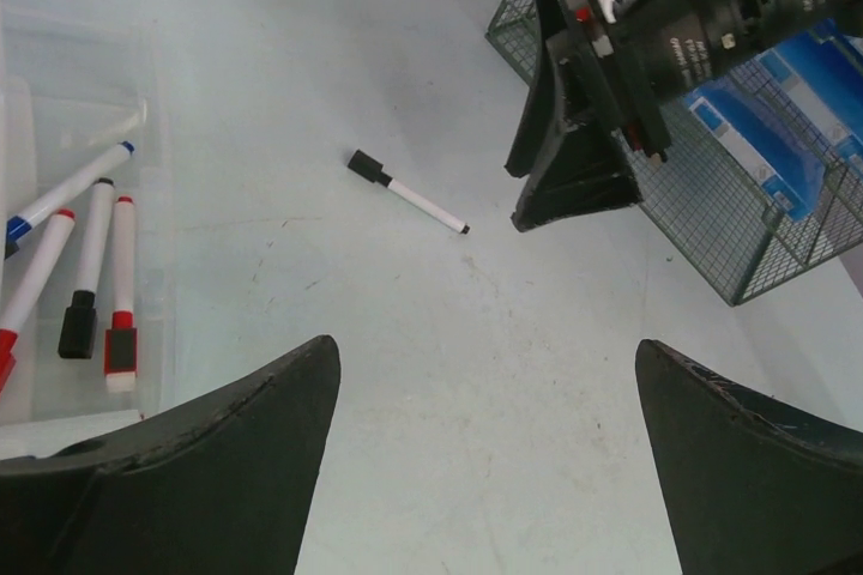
**To move the blue box at column 860, row 122 toward the frame edge it is already nearest, should the wrist yaw left or right?**
left

**From the viewpoint of someone looking back toward the camera, is the black cap at column 76, row 344 on their left or right?**
right

**If the robot's leftward approach in the camera view was meant to end in line with the black cap at column 76, row 344, which error did it make, stopped short or overshot?**
stopped short

